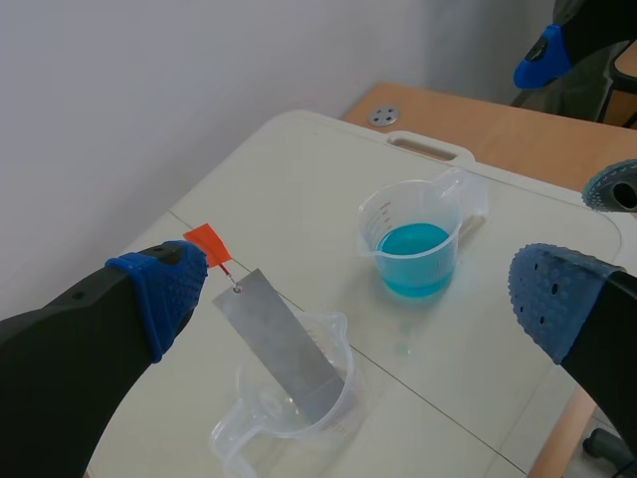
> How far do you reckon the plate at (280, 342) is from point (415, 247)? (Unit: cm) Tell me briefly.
Looks like 17.9 centimeters.
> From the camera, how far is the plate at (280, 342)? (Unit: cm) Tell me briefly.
About 31.6 centimeters.
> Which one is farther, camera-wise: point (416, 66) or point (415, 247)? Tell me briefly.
Point (416, 66) lies farther out.
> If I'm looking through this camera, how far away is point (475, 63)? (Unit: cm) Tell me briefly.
140.9 centimeters.
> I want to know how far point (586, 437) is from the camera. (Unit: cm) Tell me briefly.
It's roughly 102.4 centimeters from the lens.
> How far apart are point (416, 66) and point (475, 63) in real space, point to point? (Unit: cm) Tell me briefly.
About 41.0 centimeters, straight-line.
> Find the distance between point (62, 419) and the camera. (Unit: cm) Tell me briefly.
Maybe 6.9 centimeters.
